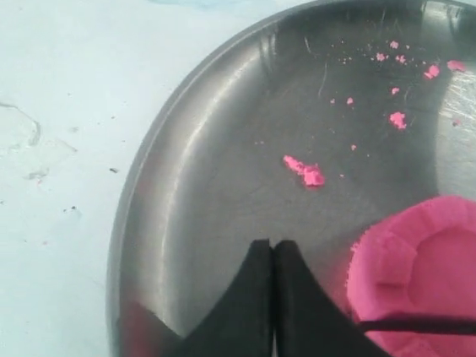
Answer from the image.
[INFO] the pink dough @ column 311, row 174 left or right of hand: right
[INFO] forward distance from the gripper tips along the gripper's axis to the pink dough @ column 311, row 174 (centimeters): 6
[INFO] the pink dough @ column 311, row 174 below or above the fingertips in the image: above
